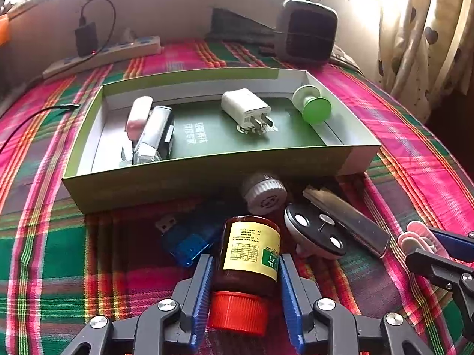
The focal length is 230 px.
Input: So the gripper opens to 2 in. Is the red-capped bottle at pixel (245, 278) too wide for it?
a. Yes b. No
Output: b
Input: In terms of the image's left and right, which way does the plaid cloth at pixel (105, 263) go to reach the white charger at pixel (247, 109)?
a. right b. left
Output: a
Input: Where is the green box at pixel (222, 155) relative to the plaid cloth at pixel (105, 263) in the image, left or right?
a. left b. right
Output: b
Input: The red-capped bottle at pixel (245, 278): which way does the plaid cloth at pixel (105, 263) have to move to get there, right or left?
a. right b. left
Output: a
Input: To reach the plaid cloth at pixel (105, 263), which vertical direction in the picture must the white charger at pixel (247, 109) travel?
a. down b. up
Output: a
